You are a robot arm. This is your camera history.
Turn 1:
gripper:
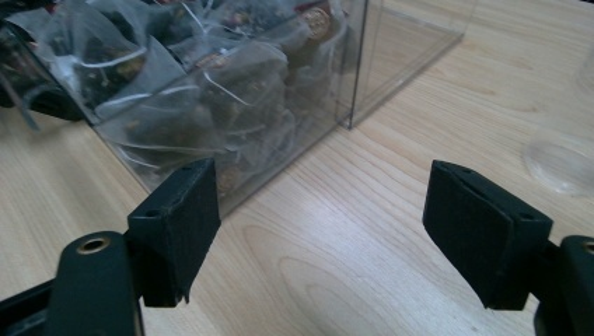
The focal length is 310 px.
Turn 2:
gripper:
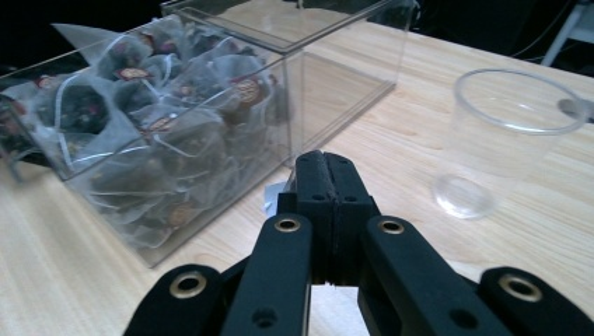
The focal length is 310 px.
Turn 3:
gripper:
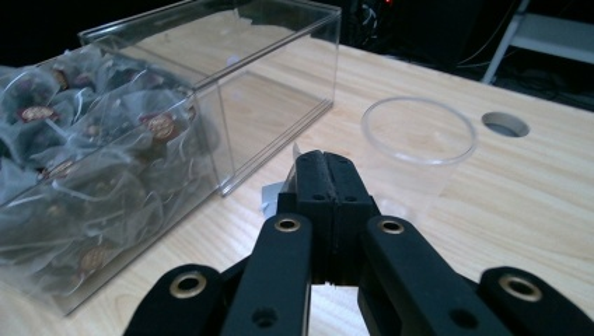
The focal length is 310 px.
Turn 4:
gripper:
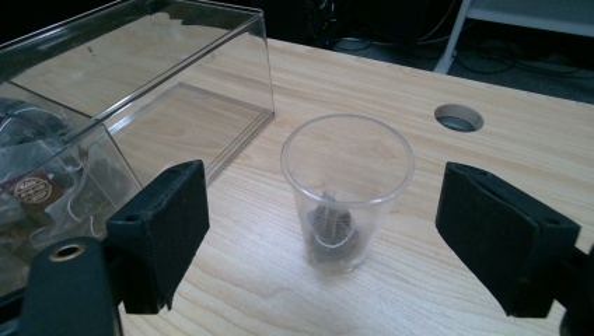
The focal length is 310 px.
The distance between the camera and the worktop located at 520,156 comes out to 28.5 centimeters.
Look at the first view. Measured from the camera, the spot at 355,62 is 18.9 centimeters away.
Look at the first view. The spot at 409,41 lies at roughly 29.7 centimeters from the camera.
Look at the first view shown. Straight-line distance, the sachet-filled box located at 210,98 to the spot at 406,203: 13.1 centimeters.
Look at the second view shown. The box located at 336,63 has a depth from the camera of 25.0 centimeters.
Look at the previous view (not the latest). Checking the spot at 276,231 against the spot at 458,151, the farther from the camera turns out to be the spot at 458,151.
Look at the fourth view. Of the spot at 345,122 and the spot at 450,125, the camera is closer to the spot at 345,122.
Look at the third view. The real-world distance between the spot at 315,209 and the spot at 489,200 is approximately 25.0 centimeters.
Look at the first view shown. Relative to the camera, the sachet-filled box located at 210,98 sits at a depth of 13.4 centimeters.
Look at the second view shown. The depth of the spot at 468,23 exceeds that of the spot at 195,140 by 136.5 centimeters.
